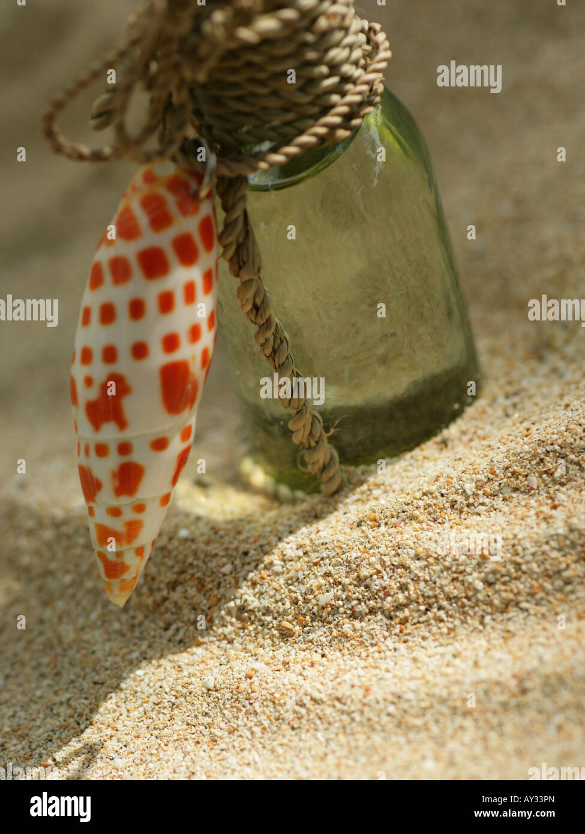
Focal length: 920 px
camera-to-green glass bottle distance ... 13.0 cm.
farther one between the spot at pixel (380, 408) and the spot at pixel (485, 588) ... The spot at pixel (380, 408).
more distant of the spot at pixel (47, 628) / the seashell ... The spot at pixel (47, 628).
distance between the seashell located at (141, 365) and the green glass bottle located at (354, 299) ... 3.5 cm.
the spot at pixel (303, 345) distance from viewpoint ... 13.1 cm.
